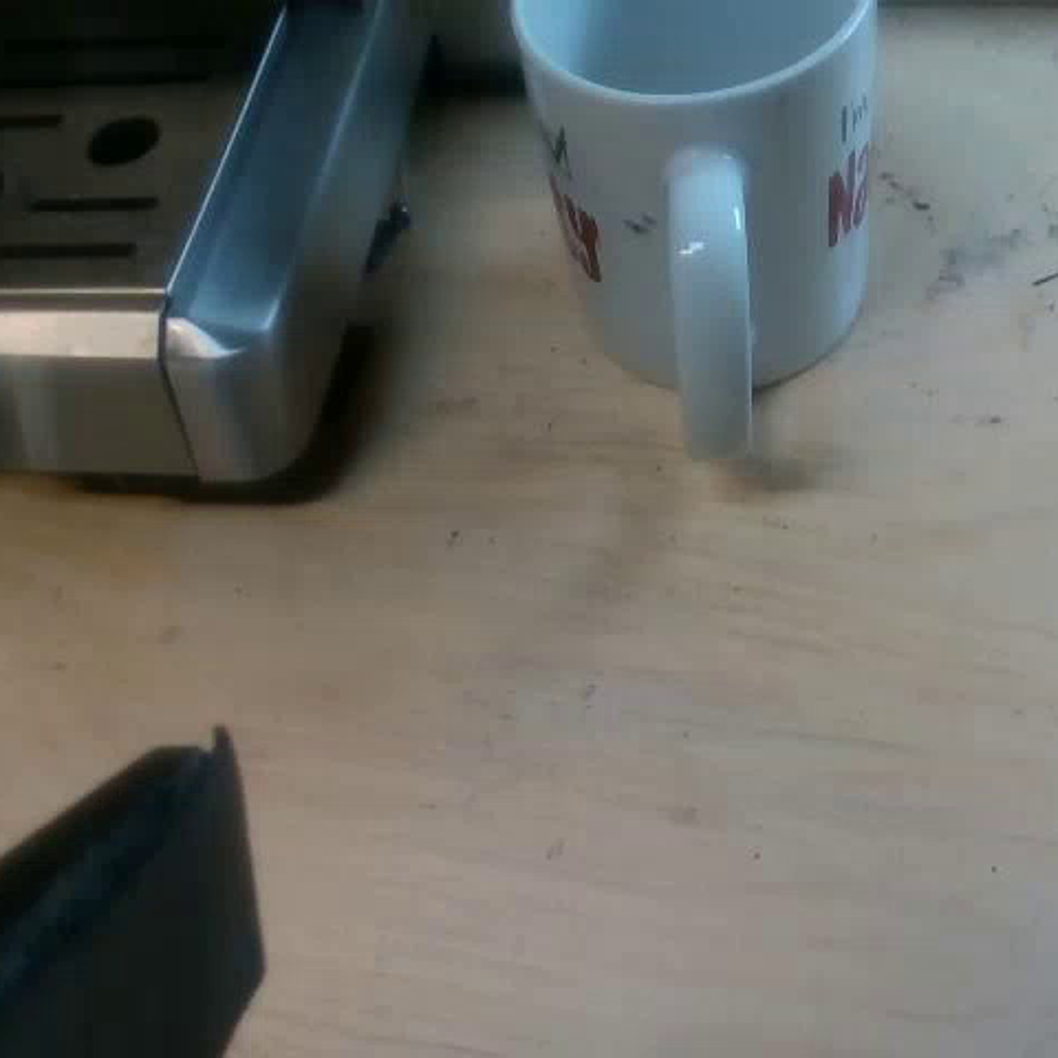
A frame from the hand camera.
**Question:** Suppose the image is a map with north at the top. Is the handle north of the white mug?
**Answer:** No

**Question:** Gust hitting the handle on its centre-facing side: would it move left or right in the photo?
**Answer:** Right

